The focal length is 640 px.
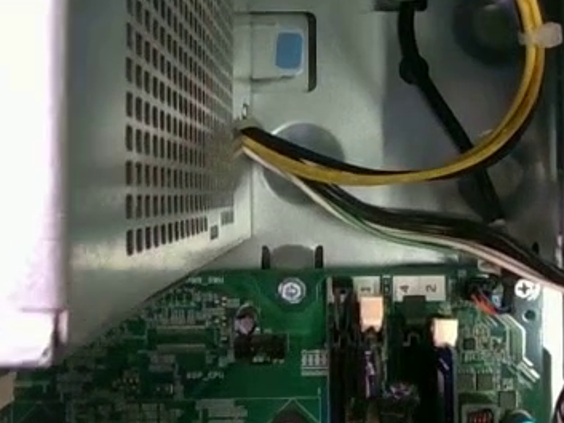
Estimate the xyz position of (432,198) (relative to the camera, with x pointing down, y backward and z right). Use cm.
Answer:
(-0.4, -20.7, 5.0)

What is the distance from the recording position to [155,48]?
9.1 cm

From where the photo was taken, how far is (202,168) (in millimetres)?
126

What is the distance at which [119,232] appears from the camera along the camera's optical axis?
0.244ft

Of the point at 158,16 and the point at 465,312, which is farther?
the point at 465,312

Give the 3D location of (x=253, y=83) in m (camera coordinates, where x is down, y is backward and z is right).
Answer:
(-0.043, -0.211, -0.009)

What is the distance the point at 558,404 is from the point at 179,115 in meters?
0.168

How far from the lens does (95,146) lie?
0.066m

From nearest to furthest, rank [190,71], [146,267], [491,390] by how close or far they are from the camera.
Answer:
[146,267]
[190,71]
[491,390]

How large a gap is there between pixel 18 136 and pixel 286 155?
0.413 ft

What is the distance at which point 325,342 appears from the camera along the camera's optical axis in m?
0.200

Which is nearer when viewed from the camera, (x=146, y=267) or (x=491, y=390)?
(x=146, y=267)

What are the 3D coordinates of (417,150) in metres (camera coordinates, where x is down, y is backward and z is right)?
(-0.020, -0.207, 0.045)

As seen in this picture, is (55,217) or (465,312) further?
(465,312)

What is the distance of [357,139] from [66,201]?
158 millimetres

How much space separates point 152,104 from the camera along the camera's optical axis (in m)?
0.090

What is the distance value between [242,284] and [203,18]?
9.6cm

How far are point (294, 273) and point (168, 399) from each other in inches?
2.18

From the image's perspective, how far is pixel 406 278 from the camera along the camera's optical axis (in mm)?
197

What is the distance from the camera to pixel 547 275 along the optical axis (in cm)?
18.5

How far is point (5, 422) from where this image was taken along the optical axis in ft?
0.678

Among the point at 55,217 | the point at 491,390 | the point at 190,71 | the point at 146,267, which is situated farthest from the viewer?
the point at 491,390
